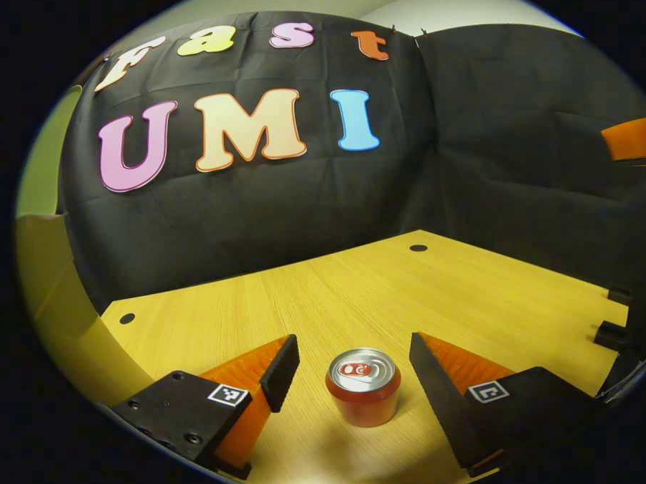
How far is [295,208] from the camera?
688 mm

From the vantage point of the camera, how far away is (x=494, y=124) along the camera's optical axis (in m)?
0.55

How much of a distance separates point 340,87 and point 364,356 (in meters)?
0.88

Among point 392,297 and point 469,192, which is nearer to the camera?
point 392,297

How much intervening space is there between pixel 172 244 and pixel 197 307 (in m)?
0.23

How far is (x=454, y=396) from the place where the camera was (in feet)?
0.20

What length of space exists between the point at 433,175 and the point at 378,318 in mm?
749

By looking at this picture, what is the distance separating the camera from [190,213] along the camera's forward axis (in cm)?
56.1

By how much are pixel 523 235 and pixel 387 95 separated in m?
0.84

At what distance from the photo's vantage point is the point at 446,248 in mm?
644

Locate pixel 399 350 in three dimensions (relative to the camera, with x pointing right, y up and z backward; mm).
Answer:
(110, -189, -294)

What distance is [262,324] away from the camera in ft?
1.29

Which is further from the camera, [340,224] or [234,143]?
[340,224]

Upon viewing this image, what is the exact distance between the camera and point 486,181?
2.082 ft

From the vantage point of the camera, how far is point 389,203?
79.7 cm

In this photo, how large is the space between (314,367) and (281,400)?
0.21m

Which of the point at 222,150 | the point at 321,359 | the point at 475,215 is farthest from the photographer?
the point at 475,215

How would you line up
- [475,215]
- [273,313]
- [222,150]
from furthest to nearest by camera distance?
[475,215], [222,150], [273,313]

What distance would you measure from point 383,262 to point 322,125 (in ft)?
1.77

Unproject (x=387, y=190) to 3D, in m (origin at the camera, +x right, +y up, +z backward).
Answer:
(0.230, 0.214, -0.780)

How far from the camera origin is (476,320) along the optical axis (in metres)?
0.32

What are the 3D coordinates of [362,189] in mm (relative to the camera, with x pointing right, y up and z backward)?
(131, 204, -747)
